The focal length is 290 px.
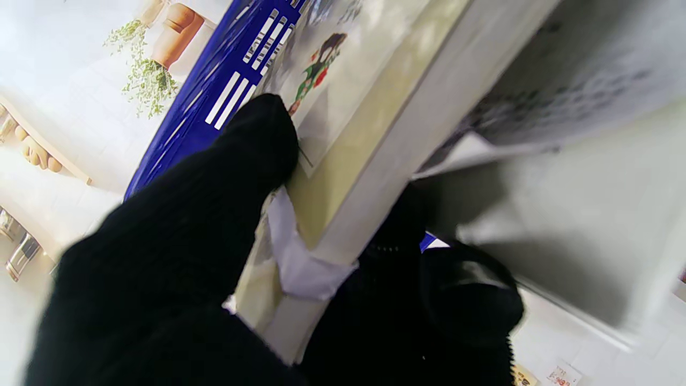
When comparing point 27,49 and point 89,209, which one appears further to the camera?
point 27,49

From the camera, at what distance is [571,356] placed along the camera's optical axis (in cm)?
44.9

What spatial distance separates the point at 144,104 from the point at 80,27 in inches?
11.65

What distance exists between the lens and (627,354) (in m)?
0.447

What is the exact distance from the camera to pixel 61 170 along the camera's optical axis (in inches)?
25.93

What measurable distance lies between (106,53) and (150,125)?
0.736 ft

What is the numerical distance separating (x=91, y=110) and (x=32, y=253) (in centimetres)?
36.1

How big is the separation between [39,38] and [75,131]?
0.288m

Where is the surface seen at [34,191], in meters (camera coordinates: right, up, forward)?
(-0.701, 0.026, 0.677)

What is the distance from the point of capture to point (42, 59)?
70.3cm

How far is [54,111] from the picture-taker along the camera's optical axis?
2.228ft

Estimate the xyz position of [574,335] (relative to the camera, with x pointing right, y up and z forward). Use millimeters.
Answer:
(380, -208, 451)

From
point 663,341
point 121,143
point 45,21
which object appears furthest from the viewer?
point 45,21

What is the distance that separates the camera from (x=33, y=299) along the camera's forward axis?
0.658m

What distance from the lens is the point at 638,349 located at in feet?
1.470

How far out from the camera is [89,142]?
646 millimetres

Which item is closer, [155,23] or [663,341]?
[663,341]
